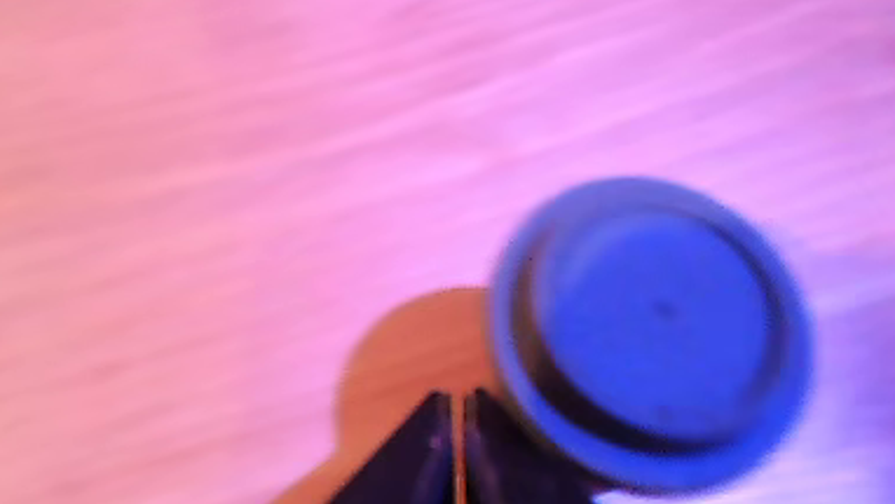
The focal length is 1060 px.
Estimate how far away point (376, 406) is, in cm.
15.6
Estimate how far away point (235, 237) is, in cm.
16.4
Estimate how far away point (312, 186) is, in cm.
16.9
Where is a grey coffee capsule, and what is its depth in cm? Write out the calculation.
Location: (657, 329)
Edges: (510, 243), (789, 429)
Size in the image = sqrt((789 - 510)^2 + (429 - 243)^2) = 335 px
Physical size ≈ 3.7 cm
Depth = focal length * physical size / size in the image = 1060 * 3.7 / 335 = 11.7 cm
